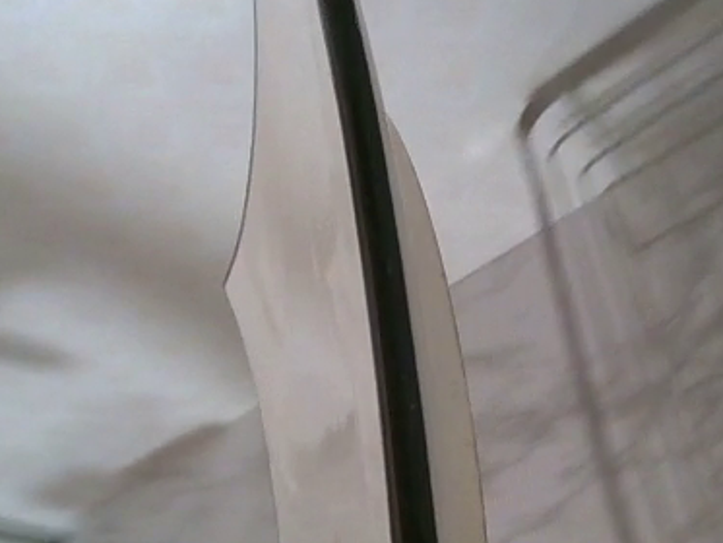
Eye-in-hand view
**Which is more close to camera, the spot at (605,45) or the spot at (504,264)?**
the spot at (605,45)

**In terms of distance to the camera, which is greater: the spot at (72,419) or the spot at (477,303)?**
the spot at (72,419)

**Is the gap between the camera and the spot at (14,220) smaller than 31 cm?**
no

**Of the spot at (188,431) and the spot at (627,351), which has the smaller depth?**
the spot at (627,351)

